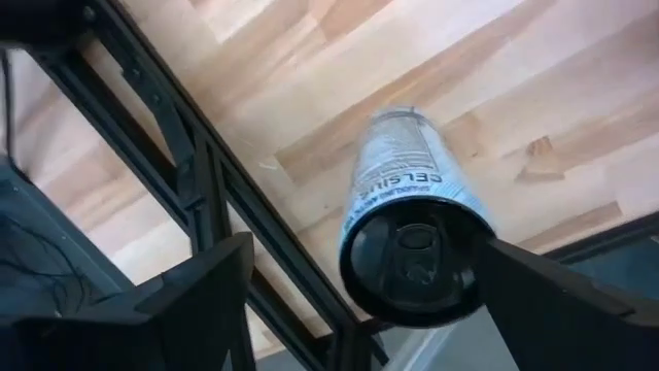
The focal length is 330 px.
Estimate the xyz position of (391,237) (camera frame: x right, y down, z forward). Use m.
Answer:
(0.020, 0.016, 0.112)

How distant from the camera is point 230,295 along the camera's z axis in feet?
0.29

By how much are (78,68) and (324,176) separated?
0.20 metres

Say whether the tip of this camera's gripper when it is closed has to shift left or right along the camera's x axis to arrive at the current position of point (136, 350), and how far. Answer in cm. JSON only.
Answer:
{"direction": "left", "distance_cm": 4.1}

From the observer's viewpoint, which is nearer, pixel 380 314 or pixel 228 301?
pixel 228 301

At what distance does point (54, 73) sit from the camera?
23.8 cm

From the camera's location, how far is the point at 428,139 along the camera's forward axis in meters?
0.16

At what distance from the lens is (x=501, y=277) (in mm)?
89

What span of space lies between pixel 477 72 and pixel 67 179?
0.36m

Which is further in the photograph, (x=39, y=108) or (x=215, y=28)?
(x=39, y=108)

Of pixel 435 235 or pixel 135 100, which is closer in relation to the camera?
pixel 435 235

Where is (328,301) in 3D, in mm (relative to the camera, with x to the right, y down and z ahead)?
(-3, 104, 307)

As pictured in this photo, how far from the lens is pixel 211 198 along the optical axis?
0.22 m

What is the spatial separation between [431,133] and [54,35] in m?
0.25

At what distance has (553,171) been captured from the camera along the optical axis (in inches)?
9.69

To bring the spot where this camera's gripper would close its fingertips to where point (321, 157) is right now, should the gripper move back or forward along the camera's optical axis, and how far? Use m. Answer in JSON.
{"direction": "forward", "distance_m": 0.155}

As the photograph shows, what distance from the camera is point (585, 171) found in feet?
0.80

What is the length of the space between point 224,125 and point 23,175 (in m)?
0.21

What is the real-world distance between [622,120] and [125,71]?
34.4cm

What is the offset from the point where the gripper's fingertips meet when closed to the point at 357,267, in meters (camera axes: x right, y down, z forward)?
(-0.001, 0.009, 0.008)

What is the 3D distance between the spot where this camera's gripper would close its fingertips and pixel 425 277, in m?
0.03

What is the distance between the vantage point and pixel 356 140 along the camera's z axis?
25.5 cm

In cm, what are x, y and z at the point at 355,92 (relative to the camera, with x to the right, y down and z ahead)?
(1.7, -6.9, 24.0)

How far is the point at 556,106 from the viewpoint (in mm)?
227

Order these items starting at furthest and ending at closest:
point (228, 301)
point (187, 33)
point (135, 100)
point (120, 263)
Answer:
1. point (120, 263)
2. point (135, 100)
3. point (187, 33)
4. point (228, 301)

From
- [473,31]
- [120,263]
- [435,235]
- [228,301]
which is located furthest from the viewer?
[120,263]

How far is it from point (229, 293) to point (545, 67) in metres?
0.24
